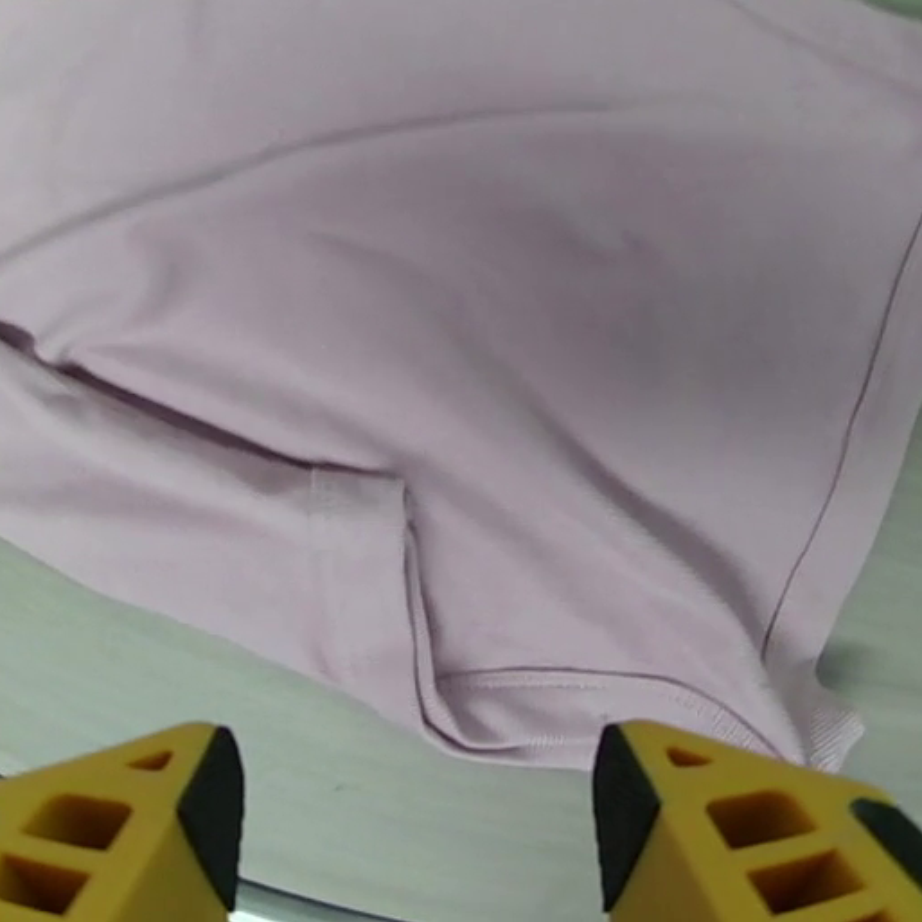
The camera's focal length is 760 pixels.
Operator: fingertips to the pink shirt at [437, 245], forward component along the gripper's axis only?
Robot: 15cm
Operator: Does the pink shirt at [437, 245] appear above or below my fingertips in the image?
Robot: above
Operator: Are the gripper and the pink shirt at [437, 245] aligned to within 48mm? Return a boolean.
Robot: true
